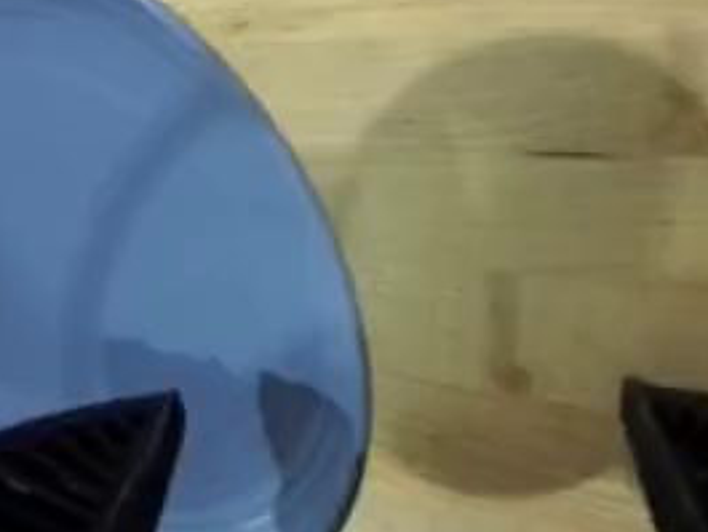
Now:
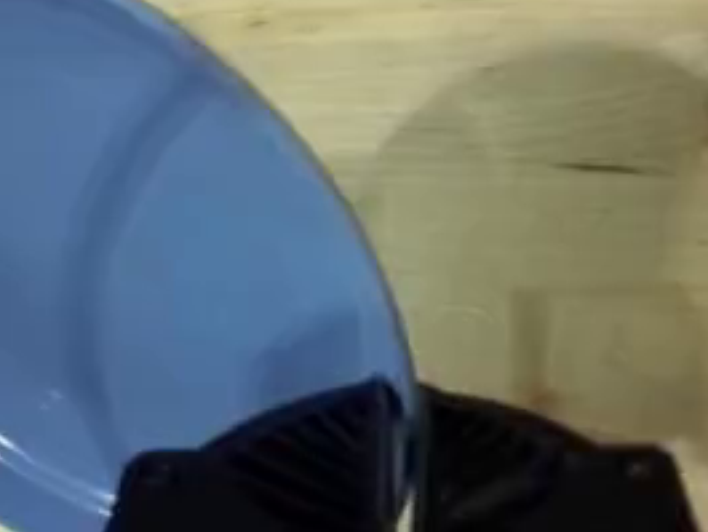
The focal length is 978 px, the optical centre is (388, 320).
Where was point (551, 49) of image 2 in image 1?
[519, 43]
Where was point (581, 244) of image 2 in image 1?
[548, 227]
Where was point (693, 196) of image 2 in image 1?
[652, 178]
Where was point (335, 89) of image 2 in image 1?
[315, 85]
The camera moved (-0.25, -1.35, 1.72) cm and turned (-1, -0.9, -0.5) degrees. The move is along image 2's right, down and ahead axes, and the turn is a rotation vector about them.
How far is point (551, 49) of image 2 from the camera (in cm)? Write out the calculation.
Same point in image 1: (519, 43)
Lens distortion: small
Corrected for the turn = (519, 43) rotated by (1, 0.9, 0.5) degrees = (538, 25)
Shift in y = 25 − 49 = -24 px
Pixels from centre = 25 − 320 = -295 px
Depth = (focal length × move down − pixels from centre × move ahead) ÷ shift = (978 × (-1.35) − (-295) × 1.72) ÷ (-24) = (-1320.3 − (-507.4)) ÷ (-24) = -812.9 ÷ (-24) = 33.9 cm
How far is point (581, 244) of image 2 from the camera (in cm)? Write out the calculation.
Same point in image 1: (548, 227)
Lens distortion: small
Corrected for the turn = (548, 227) rotated by (1, 0.9, 0.5) degrees = (565, 211)
Shift in y = 211 − 244 = -33 px
Pixels from centre = 211 − 320 = -109 px
Depth = (focal length × move down − pixels from centre × move ahead) ÷ shift = (978 × (-1.35) − (-109) × 1.72) ÷ (-33) = (-1320.3 − (-187.48)) ÷ (-33) = -1132.82 ÷ (-33) = 34.3 cm
